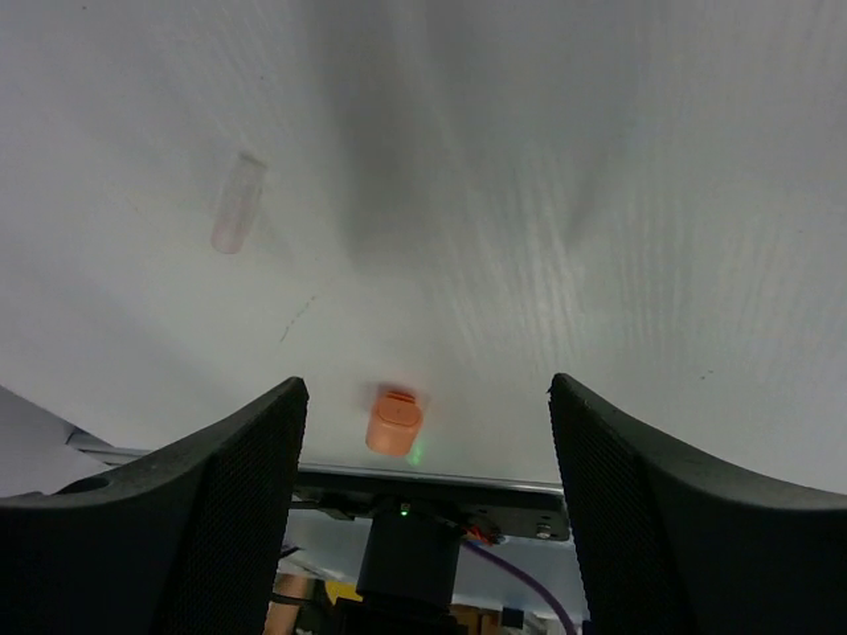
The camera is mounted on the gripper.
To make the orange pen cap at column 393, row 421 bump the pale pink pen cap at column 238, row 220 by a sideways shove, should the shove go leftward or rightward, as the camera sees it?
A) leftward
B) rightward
A
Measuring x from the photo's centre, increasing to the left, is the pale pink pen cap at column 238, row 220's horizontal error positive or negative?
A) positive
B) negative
A
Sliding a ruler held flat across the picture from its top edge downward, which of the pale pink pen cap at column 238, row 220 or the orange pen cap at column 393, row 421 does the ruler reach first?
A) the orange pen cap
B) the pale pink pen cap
B
